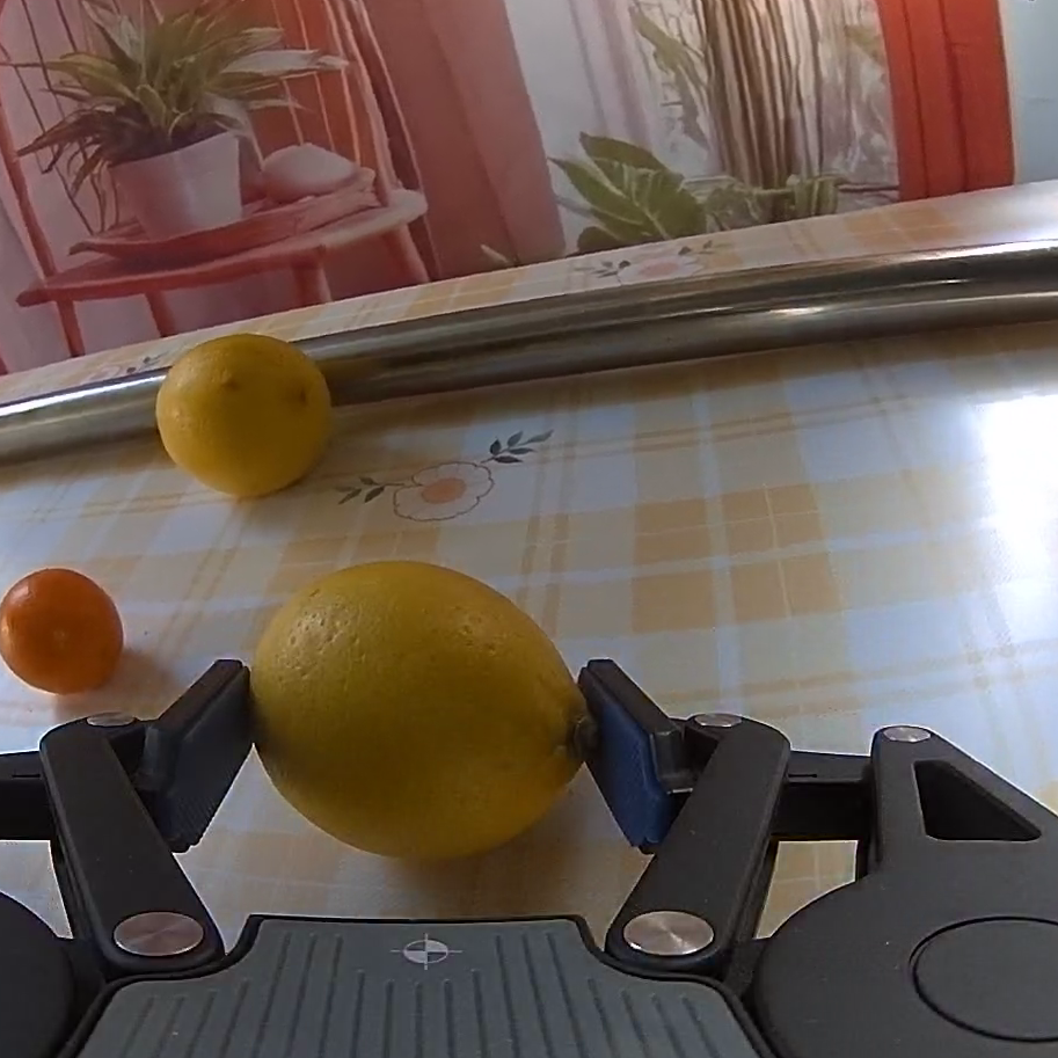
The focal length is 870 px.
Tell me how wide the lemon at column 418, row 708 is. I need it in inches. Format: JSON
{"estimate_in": 2.0}
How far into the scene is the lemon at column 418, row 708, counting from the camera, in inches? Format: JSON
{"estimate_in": 4.7}
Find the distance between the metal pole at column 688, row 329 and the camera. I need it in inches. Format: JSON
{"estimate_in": 10.8}
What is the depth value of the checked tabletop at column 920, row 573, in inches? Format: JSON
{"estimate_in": 7.0}
